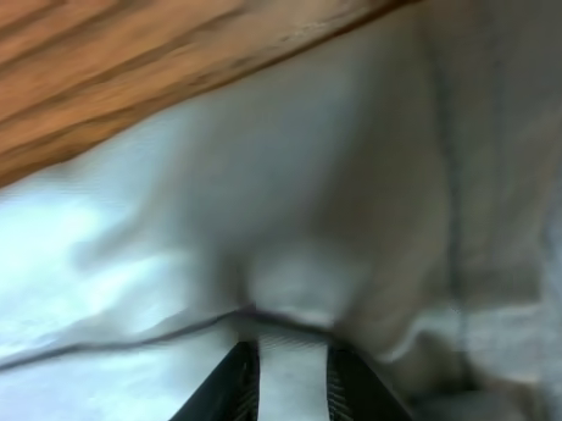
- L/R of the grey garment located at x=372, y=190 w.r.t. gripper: right
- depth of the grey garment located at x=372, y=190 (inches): 3
